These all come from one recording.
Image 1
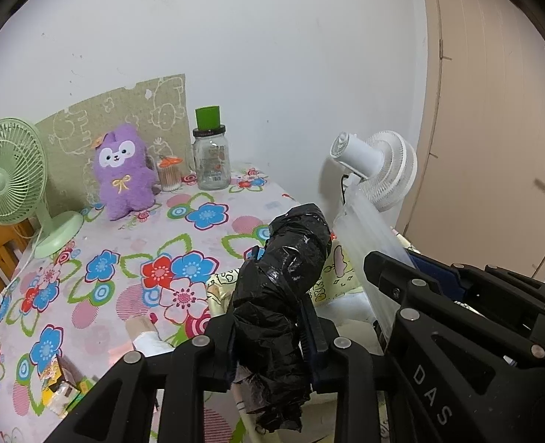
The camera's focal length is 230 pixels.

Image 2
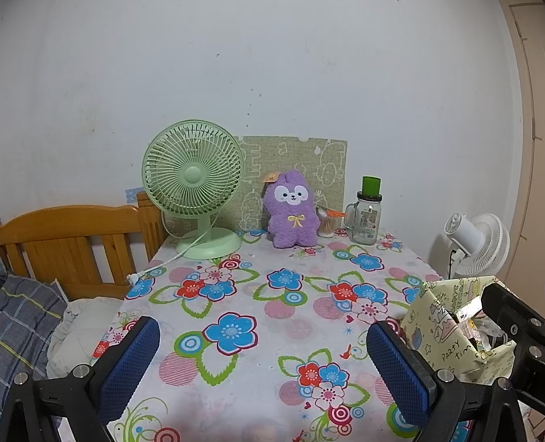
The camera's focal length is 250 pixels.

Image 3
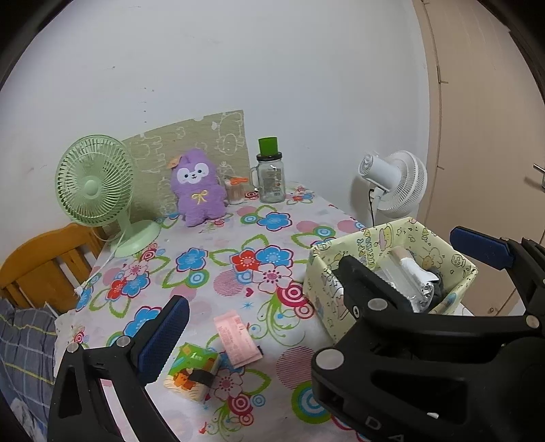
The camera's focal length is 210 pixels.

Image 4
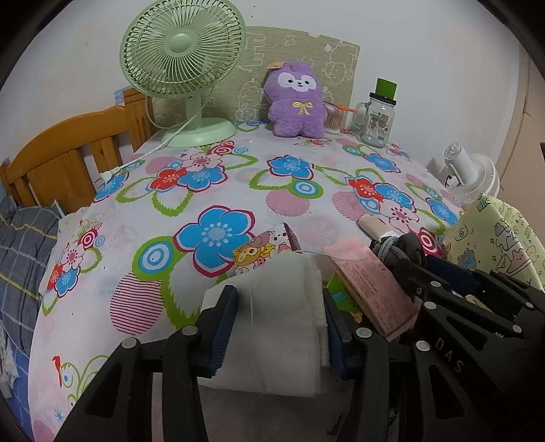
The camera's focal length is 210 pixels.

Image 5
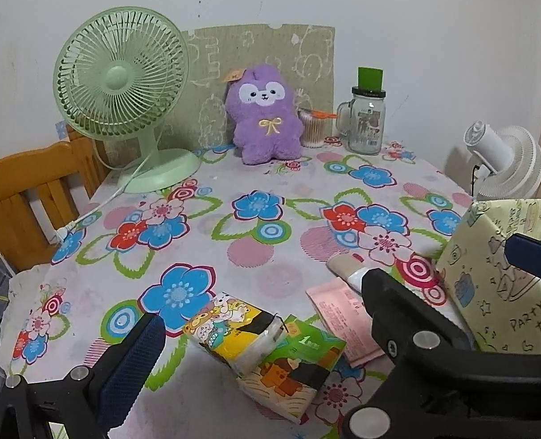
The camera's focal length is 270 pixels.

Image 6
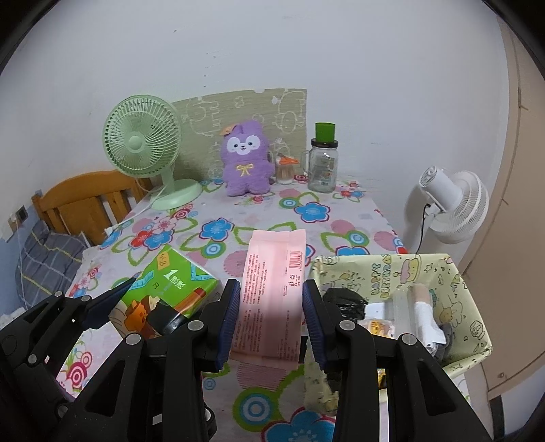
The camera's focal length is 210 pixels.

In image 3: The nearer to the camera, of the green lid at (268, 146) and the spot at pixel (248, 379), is the spot at pixel (248, 379).
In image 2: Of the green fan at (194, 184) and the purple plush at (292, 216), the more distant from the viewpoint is the purple plush.
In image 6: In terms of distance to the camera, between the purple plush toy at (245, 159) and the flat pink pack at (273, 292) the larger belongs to the purple plush toy.
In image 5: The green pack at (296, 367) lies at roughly 17.0 cm from the camera.
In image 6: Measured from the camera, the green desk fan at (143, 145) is 38.2 cm away.
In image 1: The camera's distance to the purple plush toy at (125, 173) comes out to 40.3 cm.
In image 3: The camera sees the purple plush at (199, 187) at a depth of 52.0 cm.
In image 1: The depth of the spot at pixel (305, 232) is 10.5 cm.
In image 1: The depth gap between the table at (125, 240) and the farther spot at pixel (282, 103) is 25.7 cm.
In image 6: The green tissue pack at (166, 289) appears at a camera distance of 11.2 cm.
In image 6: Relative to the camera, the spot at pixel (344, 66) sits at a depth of 44.9 cm.
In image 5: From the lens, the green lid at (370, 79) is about 46.9 cm away.
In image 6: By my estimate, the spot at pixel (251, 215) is 48.1 cm from the camera.
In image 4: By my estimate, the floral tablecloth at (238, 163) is 31.6 cm from the camera.
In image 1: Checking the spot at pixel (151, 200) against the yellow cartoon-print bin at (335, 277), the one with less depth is the yellow cartoon-print bin at (335, 277).
